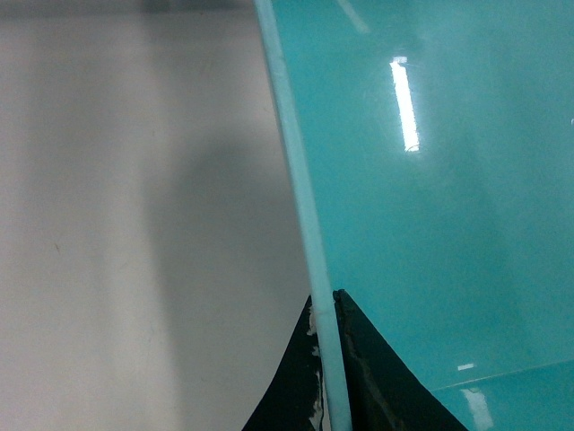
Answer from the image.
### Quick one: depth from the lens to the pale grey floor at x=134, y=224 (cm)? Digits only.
24.8

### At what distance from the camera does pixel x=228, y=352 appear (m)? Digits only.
0.230

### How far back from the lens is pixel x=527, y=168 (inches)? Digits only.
7.3

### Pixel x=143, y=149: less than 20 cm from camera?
no

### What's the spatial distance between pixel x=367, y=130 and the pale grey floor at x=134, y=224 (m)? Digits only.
0.168

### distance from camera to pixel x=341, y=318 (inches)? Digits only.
3.3

